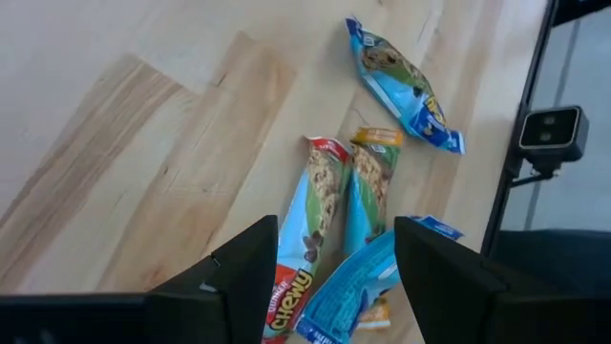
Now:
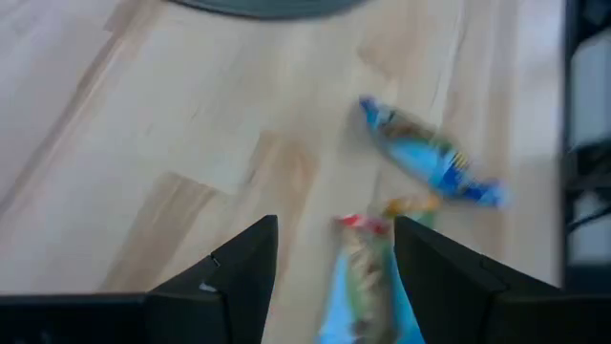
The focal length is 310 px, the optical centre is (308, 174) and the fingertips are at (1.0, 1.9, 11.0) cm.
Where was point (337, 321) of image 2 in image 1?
[296, 233]
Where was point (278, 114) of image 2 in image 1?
[259, 16]
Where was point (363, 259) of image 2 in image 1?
[324, 180]
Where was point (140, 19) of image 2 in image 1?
out of view
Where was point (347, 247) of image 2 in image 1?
[312, 167]
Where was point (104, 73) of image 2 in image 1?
out of view
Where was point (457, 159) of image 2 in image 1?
[430, 101]
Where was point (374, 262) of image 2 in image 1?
[334, 185]
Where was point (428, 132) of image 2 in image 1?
[410, 66]
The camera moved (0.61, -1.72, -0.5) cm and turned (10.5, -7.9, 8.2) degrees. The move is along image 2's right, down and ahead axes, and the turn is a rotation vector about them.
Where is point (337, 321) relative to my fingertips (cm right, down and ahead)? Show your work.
Match in image 1: (296, 233)
Lens distortion: small
With the camera's turn undone = (296, 233) rotated by (-10.5, 7.9, -8.2) degrees = (353, 293)
Parallax in y = 293 - 321 = -28 px
Pixels from centre = 293 - 174 = 119 px
Depth = (focal length × move down - pixels from centre × move ahead) / parallax = (310 × (-1.72) - 119 × (-0.5)) / (-28) = (-533.2 - (-59.5)) / (-28) = -473.7 / (-28) = 16.9 cm
Right of the camera = (x - centre x) × depth / focal length = (337 - 308) × 16.9 / 310 = 1.6 cm
Down from the camera = (y - centre y) × depth / focal length = (321 - 174) × 16.9 / 310 = 8.0 cm
Offset = (right, down, depth) - fingertips = (1.6, 8.0, 16.9) - (1.0, 1.9, 11.0) = (0.6, 6.1, 5.9) cm
Would closing now pinch that exact spot? no
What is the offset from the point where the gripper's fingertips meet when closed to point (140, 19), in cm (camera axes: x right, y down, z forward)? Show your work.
Match in image 1: out of view, so can't triangulate
Estimated depth ≈ 19.0 cm
Right of the camera = (x - centre x) × depth / focal length = (140 - 308) × 19.0 / 310 = -10.3 cm
Down from the camera = (y - centre y) × depth / focal length = (19 - 174) × 19.0 / 310 = -9.5 cm
Offset = (right, down, depth) - fingertips = (-10.3, -9.5, 19.0) - (1.0, 1.9, 11.0) = (-11.3, -11.4, 8.0) cm
Would closing now pinch that exact spot? no
